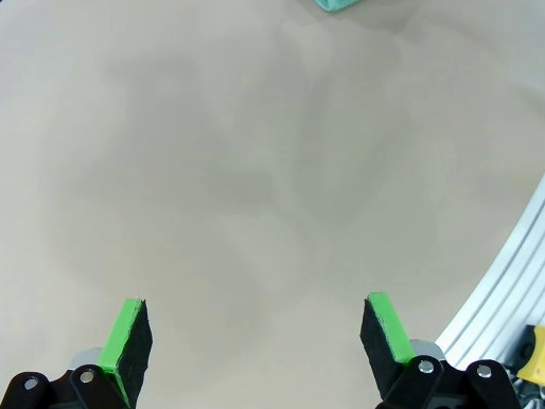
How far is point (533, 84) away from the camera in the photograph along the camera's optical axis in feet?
1.102

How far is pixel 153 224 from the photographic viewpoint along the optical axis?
32.6 centimetres

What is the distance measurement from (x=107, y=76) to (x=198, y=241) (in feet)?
0.581

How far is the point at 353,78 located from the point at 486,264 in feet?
0.715

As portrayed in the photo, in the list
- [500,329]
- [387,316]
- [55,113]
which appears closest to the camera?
[387,316]

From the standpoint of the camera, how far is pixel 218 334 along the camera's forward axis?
1.072 ft

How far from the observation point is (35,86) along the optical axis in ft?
1.061

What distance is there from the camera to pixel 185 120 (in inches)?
12.87

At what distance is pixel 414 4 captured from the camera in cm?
33.3

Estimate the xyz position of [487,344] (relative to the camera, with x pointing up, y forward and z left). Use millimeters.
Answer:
(-201, 468, -309)

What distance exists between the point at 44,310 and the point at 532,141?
1.725 ft

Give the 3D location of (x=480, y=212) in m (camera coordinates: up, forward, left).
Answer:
(-0.008, 0.333, -0.200)

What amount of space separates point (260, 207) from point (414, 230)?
0.140 meters

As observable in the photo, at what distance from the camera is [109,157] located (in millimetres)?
325

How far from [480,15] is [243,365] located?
0.427m

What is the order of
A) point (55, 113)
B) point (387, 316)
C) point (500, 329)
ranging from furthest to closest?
point (500, 329)
point (55, 113)
point (387, 316)

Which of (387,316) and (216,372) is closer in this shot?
(387,316)

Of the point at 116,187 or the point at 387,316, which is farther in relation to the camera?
the point at 116,187

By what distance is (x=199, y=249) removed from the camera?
32.7 cm

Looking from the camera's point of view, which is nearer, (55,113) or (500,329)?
(55,113)

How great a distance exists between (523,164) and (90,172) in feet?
1.389

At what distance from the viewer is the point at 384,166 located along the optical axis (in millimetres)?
331

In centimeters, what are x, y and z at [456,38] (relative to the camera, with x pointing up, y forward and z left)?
(16.6, 33.4, -18.8)
